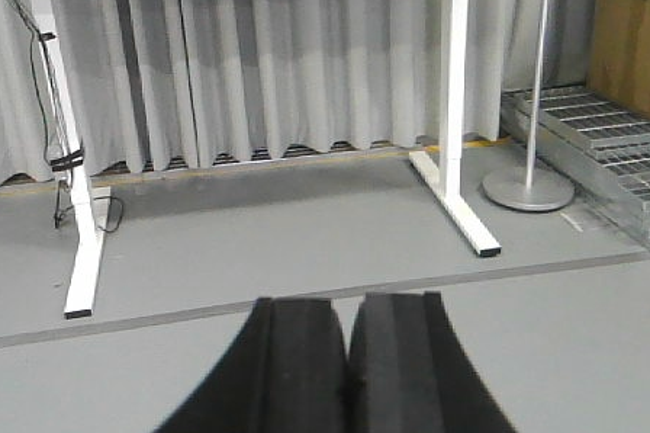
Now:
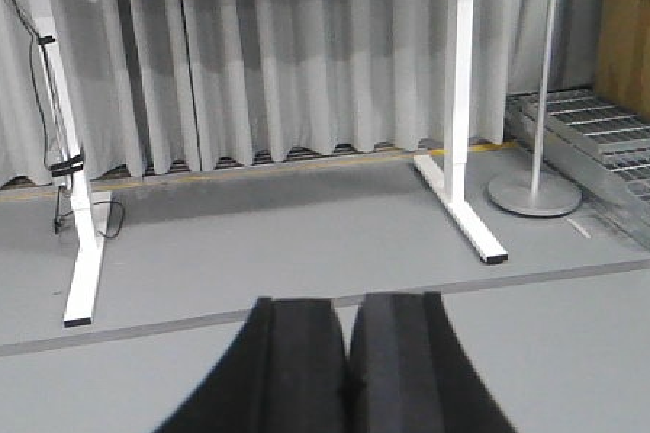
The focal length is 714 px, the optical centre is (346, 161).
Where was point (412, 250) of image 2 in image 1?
[408, 244]
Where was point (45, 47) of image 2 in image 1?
[46, 43]
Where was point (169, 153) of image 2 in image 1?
[167, 149]
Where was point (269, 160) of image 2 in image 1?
[266, 156]
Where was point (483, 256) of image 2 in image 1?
[478, 249]
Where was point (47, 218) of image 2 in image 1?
[47, 213]
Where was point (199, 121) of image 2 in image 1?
[197, 117]
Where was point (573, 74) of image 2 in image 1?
[567, 71]
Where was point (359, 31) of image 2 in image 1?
[355, 28]
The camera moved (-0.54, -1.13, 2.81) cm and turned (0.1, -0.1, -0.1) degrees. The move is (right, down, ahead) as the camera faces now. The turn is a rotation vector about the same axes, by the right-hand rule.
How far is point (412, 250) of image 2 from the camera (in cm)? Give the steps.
Match in image 1: (408, 244)
Lens distortion: small
With the camera's turn undone = (408, 244) rotated by (-0.1, 0.1, 0.1) degrees = (409, 245)
Disparity in y = 245 - 250 = -5 px, too small to triangulate
Depth ≈ 192.6 cm
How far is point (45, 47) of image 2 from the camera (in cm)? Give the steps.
Match in image 1: (46, 43)
Lens distortion: small
With the camera's turn undone = (46, 43) rotated by (-0.1, 0.1, 0.1) degrees = (48, 44)
Disparity in x = 48 - 45 = 3 px, too small to triangulate
Depth ≈ 168.5 cm
